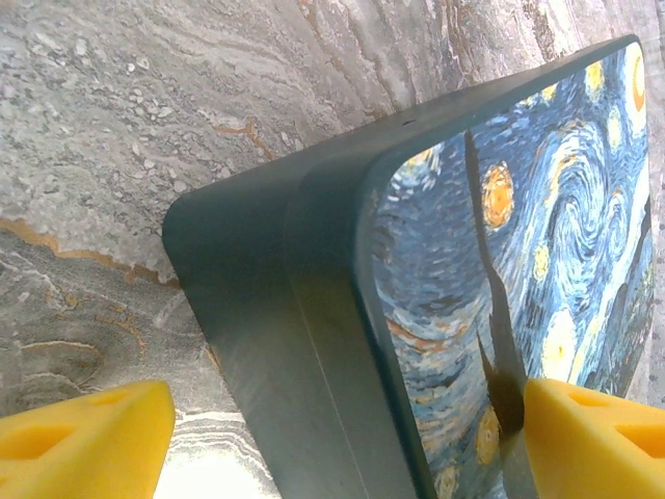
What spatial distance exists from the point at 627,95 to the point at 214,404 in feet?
0.551

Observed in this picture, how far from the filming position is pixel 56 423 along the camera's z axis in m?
0.072

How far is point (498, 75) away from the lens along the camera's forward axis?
0.233m

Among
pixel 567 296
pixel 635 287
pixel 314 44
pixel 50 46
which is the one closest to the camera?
pixel 50 46

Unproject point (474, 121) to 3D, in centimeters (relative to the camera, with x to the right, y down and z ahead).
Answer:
(2.5, -2.2, 7.1)

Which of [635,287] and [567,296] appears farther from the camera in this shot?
[635,287]

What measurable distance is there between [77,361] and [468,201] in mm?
95

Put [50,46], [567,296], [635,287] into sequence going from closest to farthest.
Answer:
[50,46] → [567,296] → [635,287]

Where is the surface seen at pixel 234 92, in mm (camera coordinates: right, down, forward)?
(-29, -47, 121)

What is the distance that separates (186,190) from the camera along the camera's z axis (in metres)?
0.112

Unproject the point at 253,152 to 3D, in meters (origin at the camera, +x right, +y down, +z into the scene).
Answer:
(-0.024, -0.030, 0.126)

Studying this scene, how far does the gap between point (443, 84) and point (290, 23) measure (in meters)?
0.092

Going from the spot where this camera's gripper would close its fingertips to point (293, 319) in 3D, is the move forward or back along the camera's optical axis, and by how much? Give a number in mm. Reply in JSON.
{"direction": "back", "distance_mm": 21}

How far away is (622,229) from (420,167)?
0.125 meters

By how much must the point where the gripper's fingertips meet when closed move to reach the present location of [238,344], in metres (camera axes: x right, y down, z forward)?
(-0.024, -0.012, 0.005)

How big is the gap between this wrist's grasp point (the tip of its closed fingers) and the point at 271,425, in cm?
2.6

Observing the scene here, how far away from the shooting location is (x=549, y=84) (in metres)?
0.092

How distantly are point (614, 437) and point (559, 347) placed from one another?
45 millimetres

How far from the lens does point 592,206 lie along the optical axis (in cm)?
11.9

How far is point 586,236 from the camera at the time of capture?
0.386 ft

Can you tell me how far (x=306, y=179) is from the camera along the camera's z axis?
0.211 ft

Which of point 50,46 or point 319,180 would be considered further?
point 50,46

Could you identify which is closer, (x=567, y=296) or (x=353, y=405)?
(x=353, y=405)

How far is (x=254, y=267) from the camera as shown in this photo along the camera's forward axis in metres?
0.075

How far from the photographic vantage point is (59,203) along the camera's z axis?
92 mm

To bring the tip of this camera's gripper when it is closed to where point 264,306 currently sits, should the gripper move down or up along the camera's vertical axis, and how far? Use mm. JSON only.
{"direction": "up", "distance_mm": 24}

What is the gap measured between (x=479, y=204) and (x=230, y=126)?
79 mm
